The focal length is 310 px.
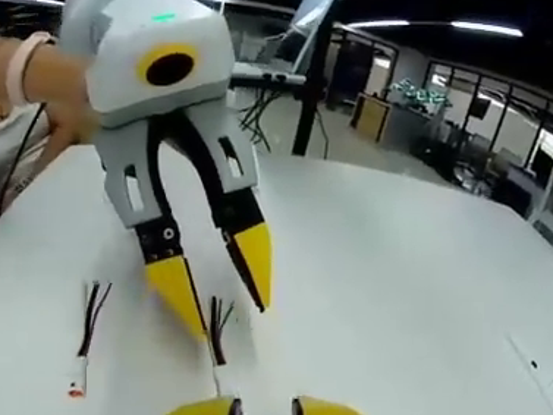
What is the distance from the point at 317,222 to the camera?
37.5 cm

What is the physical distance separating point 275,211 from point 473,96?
18.060 feet

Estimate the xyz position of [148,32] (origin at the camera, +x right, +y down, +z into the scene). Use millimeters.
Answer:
(-50, -75, 106)

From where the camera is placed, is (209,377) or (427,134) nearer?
(209,377)

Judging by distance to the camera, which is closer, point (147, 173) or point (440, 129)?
point (147, 173)

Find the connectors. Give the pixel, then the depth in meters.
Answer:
(216, 377), 0.162 meters

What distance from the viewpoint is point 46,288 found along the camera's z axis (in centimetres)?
19.1

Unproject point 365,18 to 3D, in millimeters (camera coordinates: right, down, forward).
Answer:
(1687, -3630, 4863)

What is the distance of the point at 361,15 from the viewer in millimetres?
4843

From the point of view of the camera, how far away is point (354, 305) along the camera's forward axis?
0.828ft

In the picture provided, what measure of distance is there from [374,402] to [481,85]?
5694mm

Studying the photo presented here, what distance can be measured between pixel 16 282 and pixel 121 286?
99mm

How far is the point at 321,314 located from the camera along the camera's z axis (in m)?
0.235

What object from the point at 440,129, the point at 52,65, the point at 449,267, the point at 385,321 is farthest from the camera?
the point at 440,129

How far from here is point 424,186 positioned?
2.150 ft

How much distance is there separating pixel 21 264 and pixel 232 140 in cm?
21.9

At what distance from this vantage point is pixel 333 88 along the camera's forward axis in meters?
5.397

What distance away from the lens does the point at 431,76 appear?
16.289 feet
